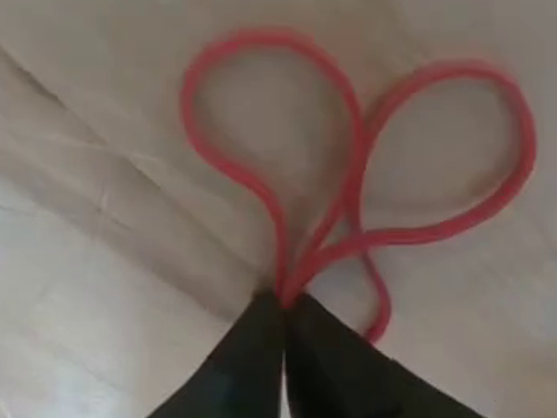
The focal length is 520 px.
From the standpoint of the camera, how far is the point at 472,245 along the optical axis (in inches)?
3.76

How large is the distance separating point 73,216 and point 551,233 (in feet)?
0.271

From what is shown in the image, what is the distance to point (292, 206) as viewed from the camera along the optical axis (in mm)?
86

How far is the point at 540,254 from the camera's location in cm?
9.8

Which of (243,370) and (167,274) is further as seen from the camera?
(167,274)

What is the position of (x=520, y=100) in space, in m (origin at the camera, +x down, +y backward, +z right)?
(-0.016, -0.078, 0.035)

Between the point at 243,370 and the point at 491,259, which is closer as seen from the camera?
the point at 243,370

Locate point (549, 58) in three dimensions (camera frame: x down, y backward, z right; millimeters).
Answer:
(-21, -77, 38)

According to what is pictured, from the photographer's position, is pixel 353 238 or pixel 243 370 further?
pixel 353 238

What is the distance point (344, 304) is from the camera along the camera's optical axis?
101 mm

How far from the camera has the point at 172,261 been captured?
0.090 m

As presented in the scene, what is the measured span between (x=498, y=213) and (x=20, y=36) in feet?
0.258

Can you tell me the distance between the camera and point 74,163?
0.077 m

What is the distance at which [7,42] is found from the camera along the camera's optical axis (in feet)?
0.217

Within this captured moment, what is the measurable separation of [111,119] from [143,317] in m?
0.041

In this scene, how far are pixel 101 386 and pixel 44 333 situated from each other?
0.019 meters

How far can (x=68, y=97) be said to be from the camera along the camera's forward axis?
0.071m

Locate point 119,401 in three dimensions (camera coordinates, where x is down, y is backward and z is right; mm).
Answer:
(42, -110, -35)

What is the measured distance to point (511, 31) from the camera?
74mm
